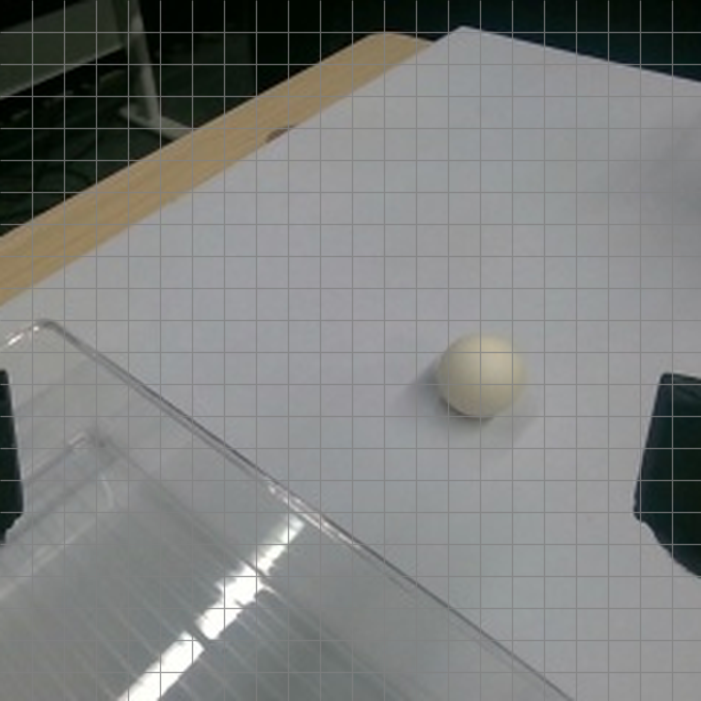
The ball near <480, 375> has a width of 1.6 inches.
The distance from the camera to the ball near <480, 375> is 11.4 inches.
